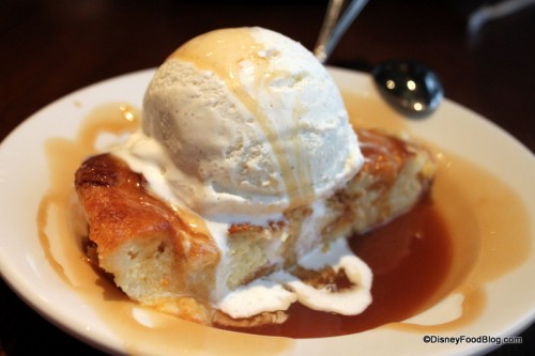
1. The bread pudding @ 245,185 width in cm? No need to be exact. Tell me briefly.
About 11cm across.
2. What's the distance from my viewpoint to the scoop of vanilla ice cream @ 249,124 in cm? No need to be exact. Tell me briefly.
Around 26cm.
3. Ignore everything else; how wide is the scoop of vanilla ice cream @ 249,124 in cm? No need to be exact. Tell me briefly.
About 7cm, judging by the image.
4. What depth would a depth sensor at the camera report for the bread pudding @ 245,185 in cm? No need to be exact. Tell me briefly.
The bread pudding @ 245,185 sits about 26cm away.
